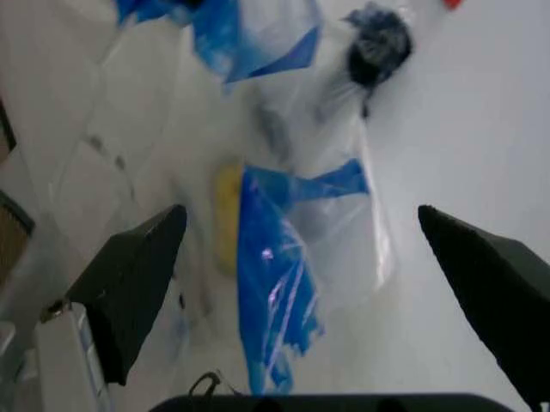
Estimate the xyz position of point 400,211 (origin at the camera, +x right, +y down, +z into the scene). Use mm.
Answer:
(135, 2, 293)

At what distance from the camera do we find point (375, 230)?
30.3 centimetres

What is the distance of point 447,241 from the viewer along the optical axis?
0.10 meters

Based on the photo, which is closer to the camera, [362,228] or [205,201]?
[362,228]

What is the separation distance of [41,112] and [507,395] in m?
0.79

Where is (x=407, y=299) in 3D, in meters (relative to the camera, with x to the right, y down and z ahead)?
(0.141, 0.071, 0.291)

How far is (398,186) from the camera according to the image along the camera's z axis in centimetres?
29.4

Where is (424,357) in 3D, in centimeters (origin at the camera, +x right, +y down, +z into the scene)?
(15.6, 11.5, 28.5)

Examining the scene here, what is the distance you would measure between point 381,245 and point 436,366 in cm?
10.5

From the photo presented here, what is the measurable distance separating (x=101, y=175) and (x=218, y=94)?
0.27 metres

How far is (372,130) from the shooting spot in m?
0.30

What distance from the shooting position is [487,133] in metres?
0.26

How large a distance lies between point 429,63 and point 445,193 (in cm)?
10.1

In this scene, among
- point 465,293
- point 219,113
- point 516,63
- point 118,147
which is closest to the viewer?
point 465,293

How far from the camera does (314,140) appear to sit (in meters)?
0.29

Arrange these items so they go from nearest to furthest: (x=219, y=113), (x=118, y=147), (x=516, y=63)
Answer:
(x=516, y=63) < (x=219, y=113) < (x=118, y=147)

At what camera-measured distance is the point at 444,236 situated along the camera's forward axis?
0.10 metres

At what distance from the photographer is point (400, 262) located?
29.4 cm

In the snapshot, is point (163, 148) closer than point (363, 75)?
No

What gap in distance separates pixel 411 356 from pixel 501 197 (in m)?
0.14

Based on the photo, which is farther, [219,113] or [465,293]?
[219,113]

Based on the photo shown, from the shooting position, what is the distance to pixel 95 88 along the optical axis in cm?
48.7

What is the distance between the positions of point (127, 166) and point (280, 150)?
270mm
